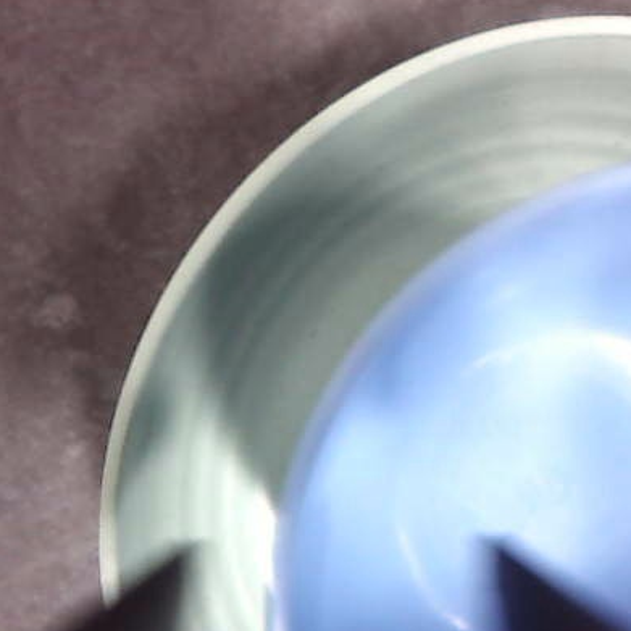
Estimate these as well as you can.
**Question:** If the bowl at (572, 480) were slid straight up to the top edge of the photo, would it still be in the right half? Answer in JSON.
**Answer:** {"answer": "yes"}

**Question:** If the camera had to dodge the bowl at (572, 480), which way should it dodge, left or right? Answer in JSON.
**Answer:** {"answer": "left"}

